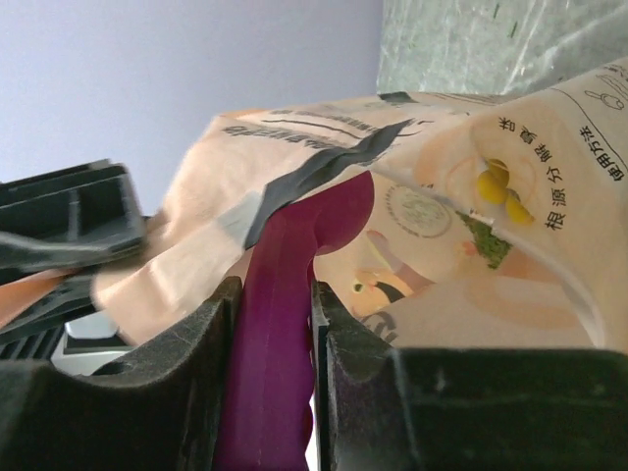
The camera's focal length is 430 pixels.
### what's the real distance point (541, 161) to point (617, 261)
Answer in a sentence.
The 3D distance between point (541, 161) and point (617, 261) comes to 4.5 cm.

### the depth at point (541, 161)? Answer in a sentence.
The z-distance from the camera to point (541, 161) is 13.3 cm.

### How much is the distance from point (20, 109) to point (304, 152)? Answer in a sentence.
The vector from point (20, 109) to point (304, 152) has a length of 71.5 cm.

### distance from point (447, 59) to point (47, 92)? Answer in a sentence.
The vector from point (447, 59) to point (47, 92) has a length of 59.6 cm.

